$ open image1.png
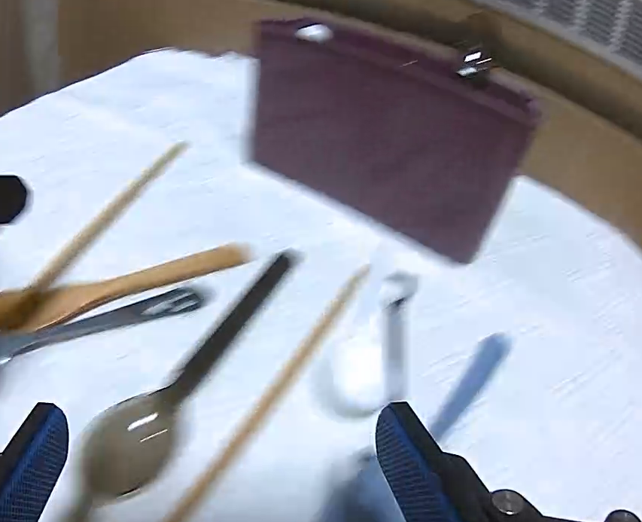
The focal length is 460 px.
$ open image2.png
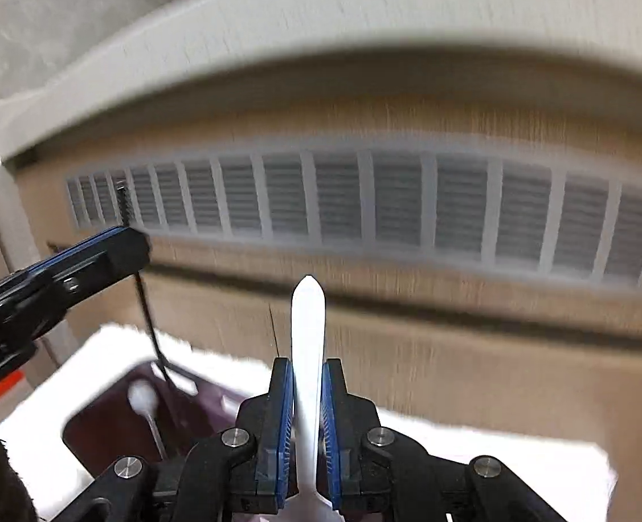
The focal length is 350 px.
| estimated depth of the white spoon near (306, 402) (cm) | 11.2 |
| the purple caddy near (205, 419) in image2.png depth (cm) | 18.5 |
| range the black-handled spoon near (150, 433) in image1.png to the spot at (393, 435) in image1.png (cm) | 10.0 |
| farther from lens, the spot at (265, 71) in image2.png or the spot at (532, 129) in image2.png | spot at (265, 71) in image2.png |
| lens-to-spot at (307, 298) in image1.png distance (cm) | 24.5 |
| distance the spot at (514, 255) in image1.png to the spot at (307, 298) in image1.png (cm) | 17.0 |
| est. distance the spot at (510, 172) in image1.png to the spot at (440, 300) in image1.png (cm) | 8.5 |
